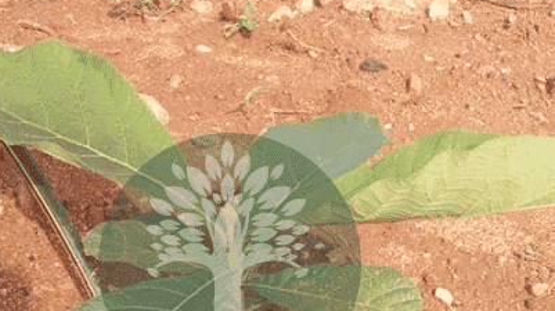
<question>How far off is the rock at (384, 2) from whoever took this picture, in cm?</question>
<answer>The depth is 110.2 cm.</answer>
